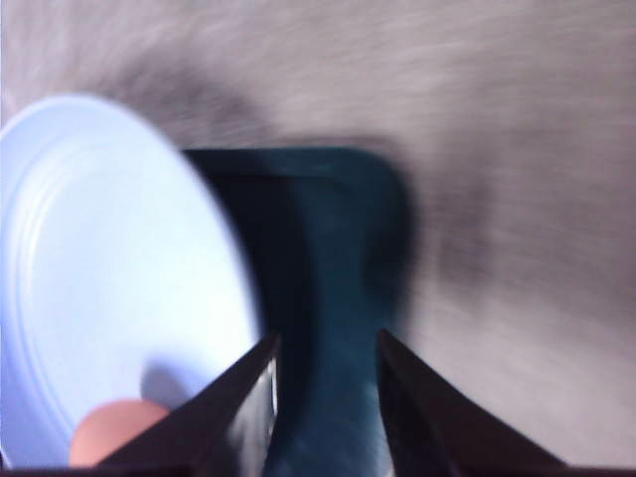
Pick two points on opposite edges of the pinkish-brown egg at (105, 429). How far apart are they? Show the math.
Actual span: about 3.5 cm
Edge pixels: (69, 455), (146, 401)
Span in the image = sqrt((146 - 69)^2 + (455 - 401)^2) = 94 px
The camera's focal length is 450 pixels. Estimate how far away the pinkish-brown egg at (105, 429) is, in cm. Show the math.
Distance = focal length * actual span / span in the image = 450 * 3.5 / 94 = 16.8 cm
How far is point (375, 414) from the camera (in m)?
0.156
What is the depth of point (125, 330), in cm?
21.8
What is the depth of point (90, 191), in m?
0.211
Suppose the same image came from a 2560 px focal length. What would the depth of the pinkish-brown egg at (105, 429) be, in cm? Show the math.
Distance = focal length * actual span / span in the image = 2560 * 3.5 / 94 = 95.3 cm
